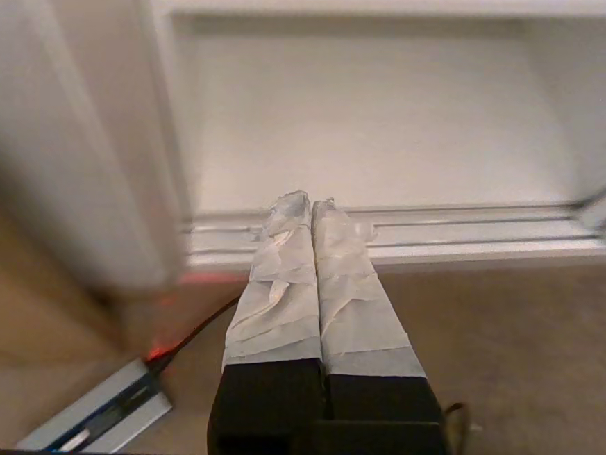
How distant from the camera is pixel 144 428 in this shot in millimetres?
668

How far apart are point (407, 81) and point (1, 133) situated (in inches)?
33.93

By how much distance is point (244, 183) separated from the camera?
871 mm

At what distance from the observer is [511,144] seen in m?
1.00

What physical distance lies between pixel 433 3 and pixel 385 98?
54.0 cm

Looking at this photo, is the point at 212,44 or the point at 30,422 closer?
the point at 30,422

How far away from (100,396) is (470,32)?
1100mm

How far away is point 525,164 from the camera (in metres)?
0.99

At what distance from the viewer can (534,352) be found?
34.29 inches

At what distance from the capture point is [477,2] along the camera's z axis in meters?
0.47

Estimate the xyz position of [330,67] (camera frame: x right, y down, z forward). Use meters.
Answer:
(0.060, -0.356, 1.012)

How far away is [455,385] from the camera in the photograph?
32.19 inches

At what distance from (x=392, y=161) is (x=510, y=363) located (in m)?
0.44

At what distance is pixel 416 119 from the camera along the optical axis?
3.252 feet

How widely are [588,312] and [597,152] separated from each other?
0.31 meters

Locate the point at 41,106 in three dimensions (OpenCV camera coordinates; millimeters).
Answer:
(-206, -95, 338)

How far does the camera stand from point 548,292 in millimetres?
931

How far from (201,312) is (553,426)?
64.4 cm

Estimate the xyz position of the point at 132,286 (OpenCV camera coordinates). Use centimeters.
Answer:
(-28.5, 9.9, 73.4)

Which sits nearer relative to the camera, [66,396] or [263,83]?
[66,396]
